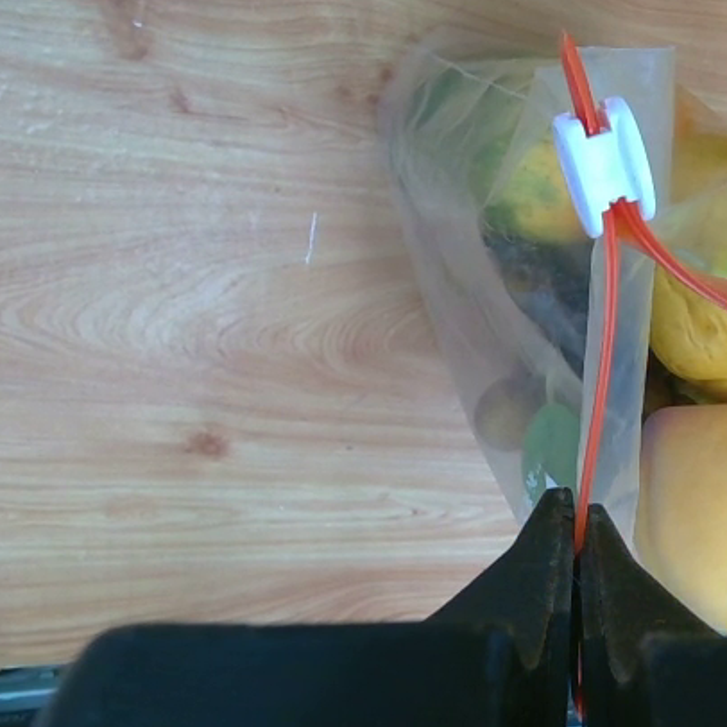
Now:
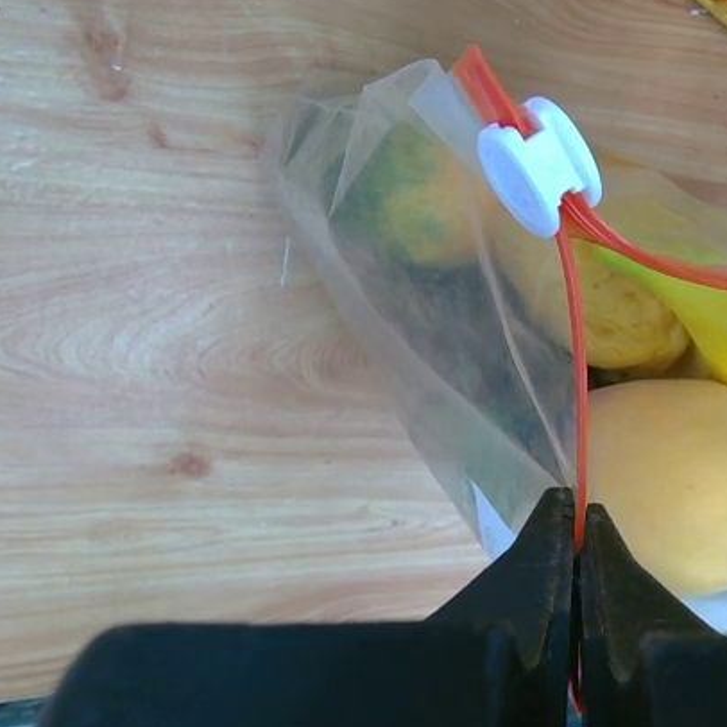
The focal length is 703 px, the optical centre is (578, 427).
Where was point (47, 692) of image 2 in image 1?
[63, 663]
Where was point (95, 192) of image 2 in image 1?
[114, 158]
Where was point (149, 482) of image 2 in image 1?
[166, 460]
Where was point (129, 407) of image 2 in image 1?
[147, 384]
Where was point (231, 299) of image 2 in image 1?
[254, 277]
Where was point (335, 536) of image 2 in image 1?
[354, 522]
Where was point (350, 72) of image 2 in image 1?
[387, 36]
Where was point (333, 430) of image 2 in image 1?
[356, 416]
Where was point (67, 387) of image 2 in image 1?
[84, 361]
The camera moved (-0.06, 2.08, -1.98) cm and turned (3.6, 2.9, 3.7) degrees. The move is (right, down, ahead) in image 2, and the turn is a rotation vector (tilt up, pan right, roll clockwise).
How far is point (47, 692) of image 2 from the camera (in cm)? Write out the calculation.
In image 1: (63, 663)
Lens distortion: too large to triangulate
Depth ≈ 32.8 cm
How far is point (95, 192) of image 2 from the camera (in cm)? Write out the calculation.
In image 1: (114, 158)
Lens distortion: too large to triangulate
Depth ≈ 27.8 cm
